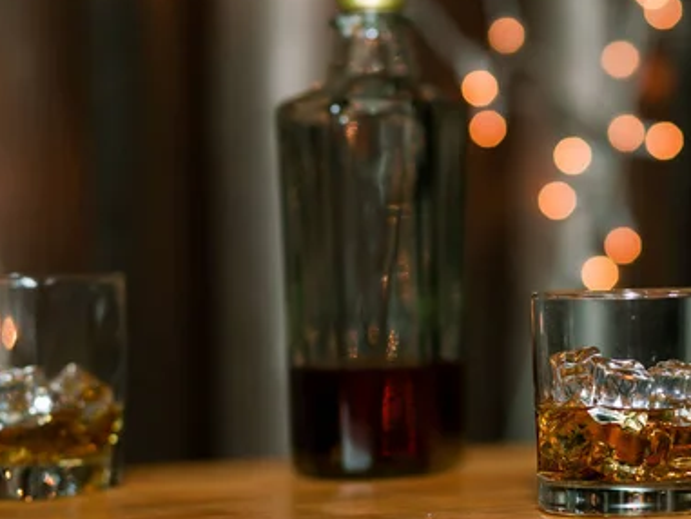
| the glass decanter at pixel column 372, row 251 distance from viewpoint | 1.17 meters |
